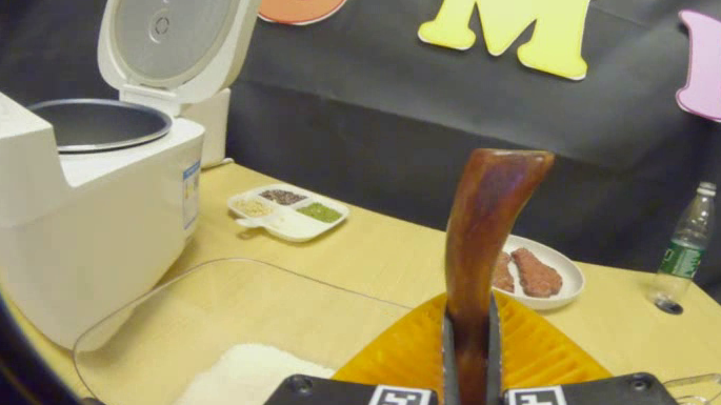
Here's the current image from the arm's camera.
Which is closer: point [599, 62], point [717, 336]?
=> point [717, 336]
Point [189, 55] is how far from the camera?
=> 31.0 cm
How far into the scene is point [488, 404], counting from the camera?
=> 6.7 cm
